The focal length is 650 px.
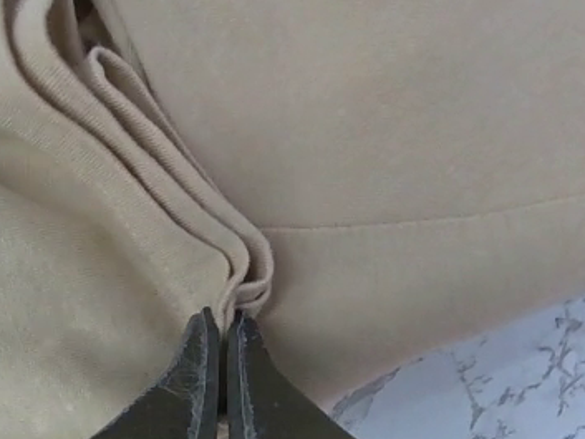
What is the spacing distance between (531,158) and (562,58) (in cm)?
2.6

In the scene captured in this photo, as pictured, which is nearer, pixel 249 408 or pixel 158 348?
pixel 249 408

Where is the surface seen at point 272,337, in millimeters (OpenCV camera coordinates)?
(-5, 28, 152)

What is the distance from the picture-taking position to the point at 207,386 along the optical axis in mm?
104

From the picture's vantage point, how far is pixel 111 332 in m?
0.145

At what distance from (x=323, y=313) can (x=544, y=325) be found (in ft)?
0.206

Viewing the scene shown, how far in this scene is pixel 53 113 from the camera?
13.6cm

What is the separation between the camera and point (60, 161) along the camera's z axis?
14.0 centimetres

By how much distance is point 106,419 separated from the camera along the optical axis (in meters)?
0.146

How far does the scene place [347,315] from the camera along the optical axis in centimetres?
15.3

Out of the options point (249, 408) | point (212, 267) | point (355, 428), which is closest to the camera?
point (249, 408)

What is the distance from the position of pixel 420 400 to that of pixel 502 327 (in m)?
0.029

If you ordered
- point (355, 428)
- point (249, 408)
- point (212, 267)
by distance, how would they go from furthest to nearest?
point (355, 428) > point (212, 267) > point (249, 408)

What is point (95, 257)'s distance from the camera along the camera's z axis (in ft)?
0.476

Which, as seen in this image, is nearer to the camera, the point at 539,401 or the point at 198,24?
the point at 198,24

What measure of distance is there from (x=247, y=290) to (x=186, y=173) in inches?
1.17

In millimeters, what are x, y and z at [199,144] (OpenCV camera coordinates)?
(-22, -17, 150)

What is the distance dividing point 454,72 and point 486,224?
0.037 meters

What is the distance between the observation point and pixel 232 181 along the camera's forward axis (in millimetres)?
152

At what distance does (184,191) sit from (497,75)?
3.17 inches

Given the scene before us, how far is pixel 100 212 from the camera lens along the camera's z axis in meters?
0.144

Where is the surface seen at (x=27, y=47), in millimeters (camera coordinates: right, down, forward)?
(-56, -36, 134)
